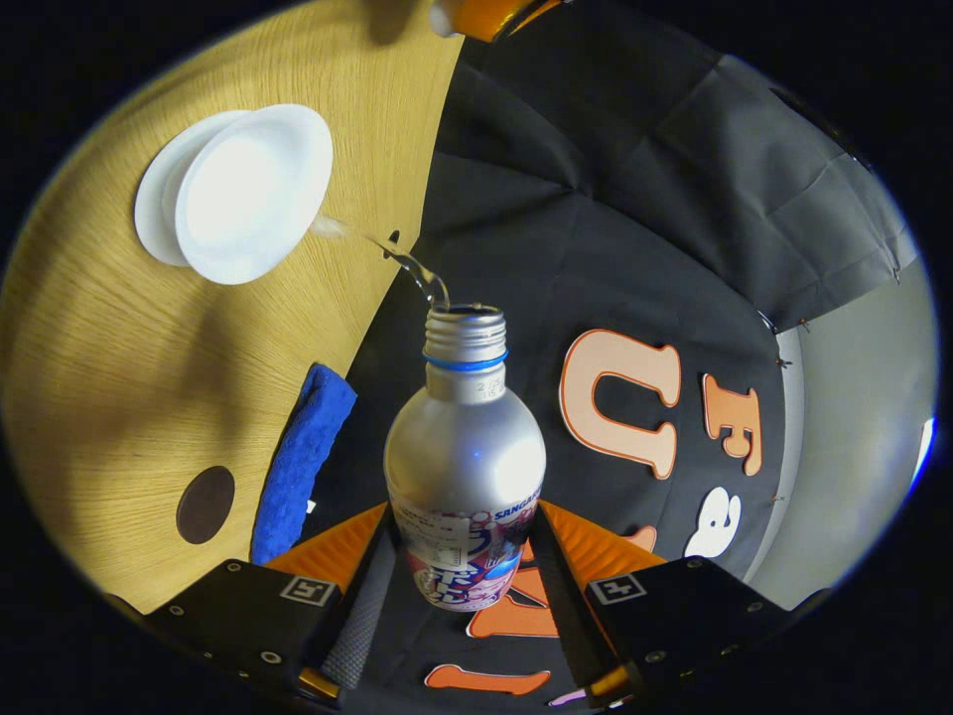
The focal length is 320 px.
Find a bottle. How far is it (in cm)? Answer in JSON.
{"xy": [465, 457], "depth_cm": 8.5}
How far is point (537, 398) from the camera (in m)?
0.543
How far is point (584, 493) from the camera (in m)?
0.493
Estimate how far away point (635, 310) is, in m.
0.656
